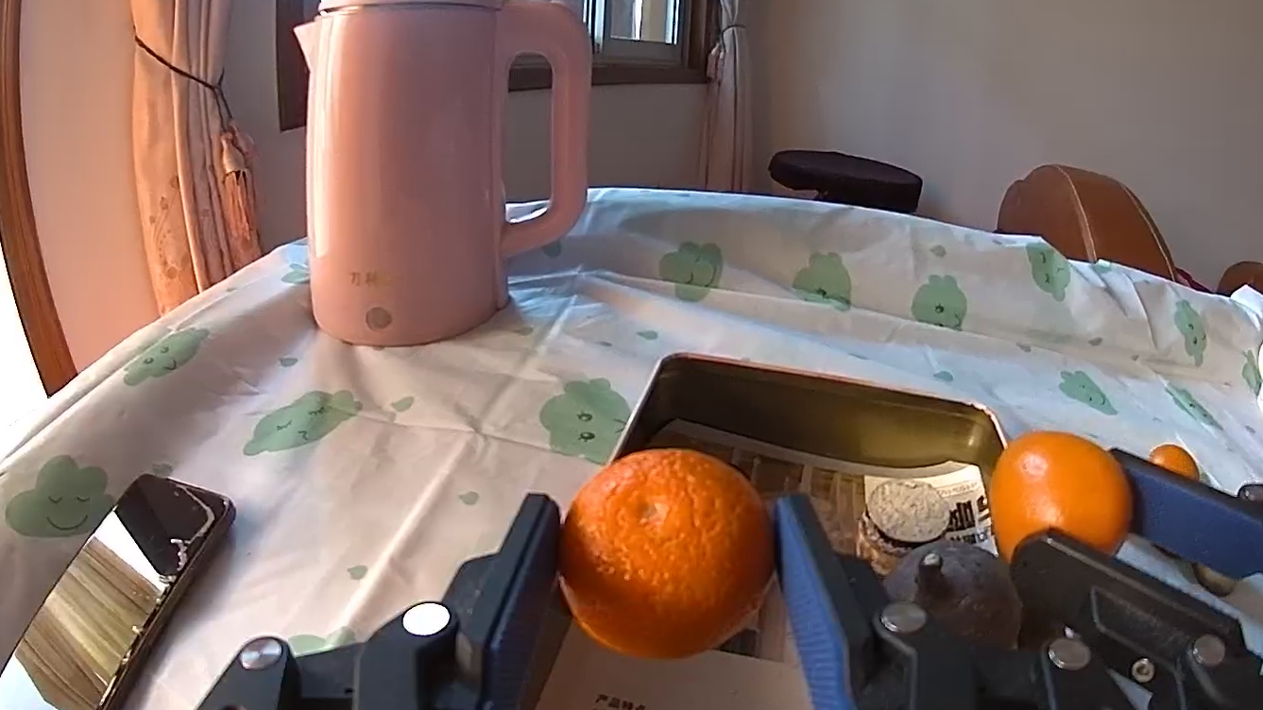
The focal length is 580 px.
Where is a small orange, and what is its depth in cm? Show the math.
Pixel: (668, 549)
Opposite edges: (559, 553), (774, 553)
Apparent size = 774 - 559 = 215 px
Physical size: about 4.2 cm
Distance from the camera = focal length * physical size / apparent size = 580 * 4.2 / 215 = 11.3 cm
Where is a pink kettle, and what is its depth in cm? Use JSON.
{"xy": [410, 233], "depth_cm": 30.9}
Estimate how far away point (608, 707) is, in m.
0.15
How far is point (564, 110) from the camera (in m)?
0.34
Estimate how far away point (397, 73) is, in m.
0.26
